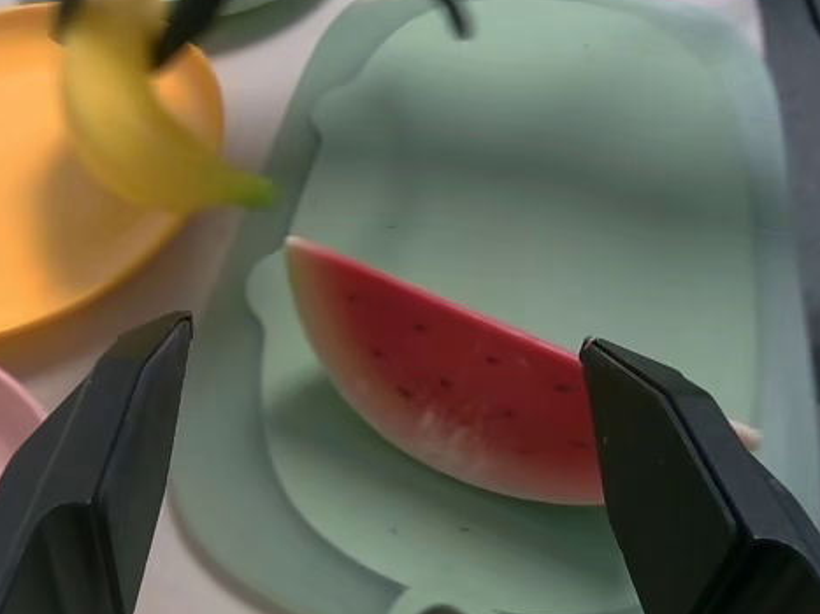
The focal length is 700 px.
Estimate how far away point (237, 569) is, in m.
0.218
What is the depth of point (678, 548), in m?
0.090
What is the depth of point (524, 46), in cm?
34.5
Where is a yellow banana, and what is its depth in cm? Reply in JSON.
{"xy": [130, 142], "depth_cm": 26.4}
